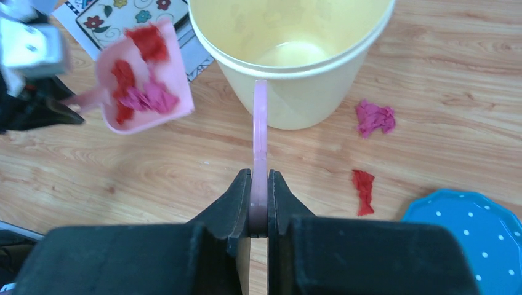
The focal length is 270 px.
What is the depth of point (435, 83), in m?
0.482
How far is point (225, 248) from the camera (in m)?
0.059
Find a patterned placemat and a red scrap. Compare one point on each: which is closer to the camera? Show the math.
Patterned placemat: at (109, 16), depth ≈ 61.4 cm
Red scrap: at (146, 36), depth ≈ 35.8 cm
Depths: 35.8 < 61.4
Closer to the camera: red scrap
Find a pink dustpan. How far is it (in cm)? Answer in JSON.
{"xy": [95, 98], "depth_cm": 36.1}
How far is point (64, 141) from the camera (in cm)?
55.8
